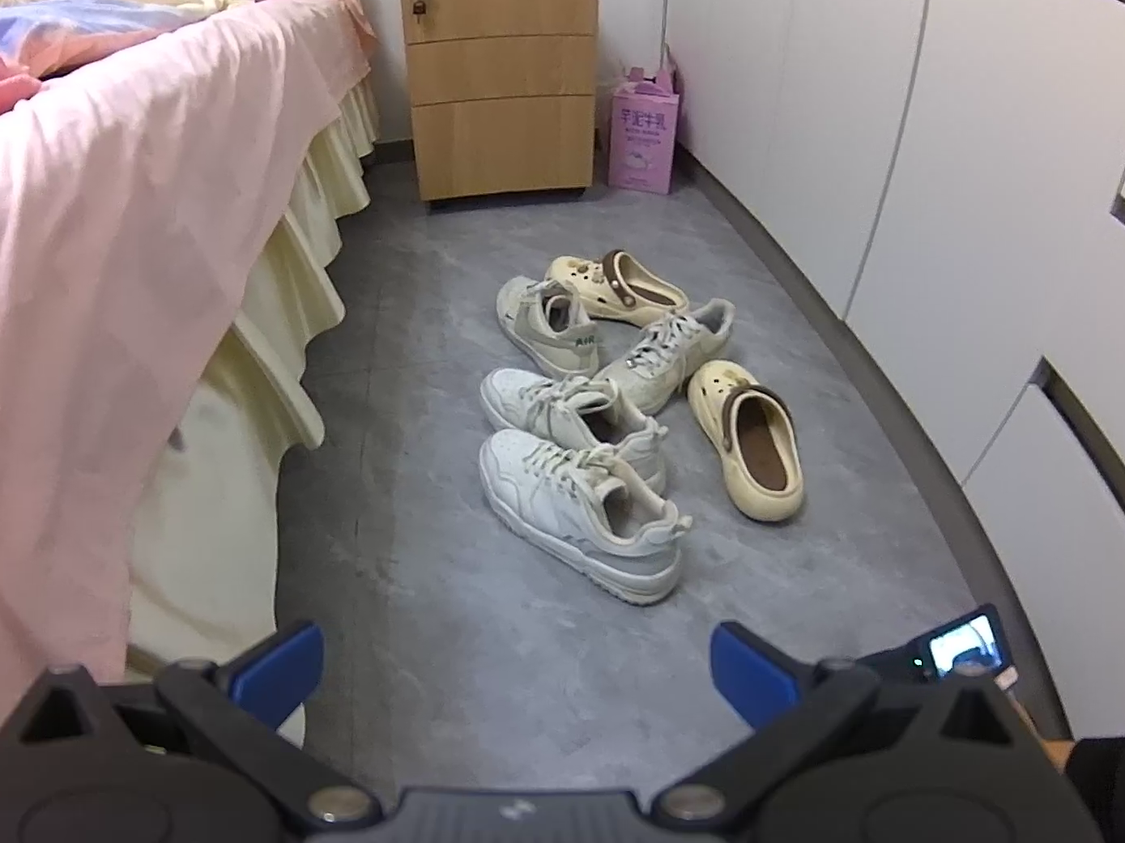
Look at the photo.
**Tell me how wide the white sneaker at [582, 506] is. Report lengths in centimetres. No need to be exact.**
Approximately 13 centimetres.

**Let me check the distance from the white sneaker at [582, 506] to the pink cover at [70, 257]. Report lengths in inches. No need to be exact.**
Approximately 20 inches.

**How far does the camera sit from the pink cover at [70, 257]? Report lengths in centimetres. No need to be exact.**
Approximately 25 centimetres.

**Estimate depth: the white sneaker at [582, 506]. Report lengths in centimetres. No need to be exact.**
Approximately 63 centimetres.

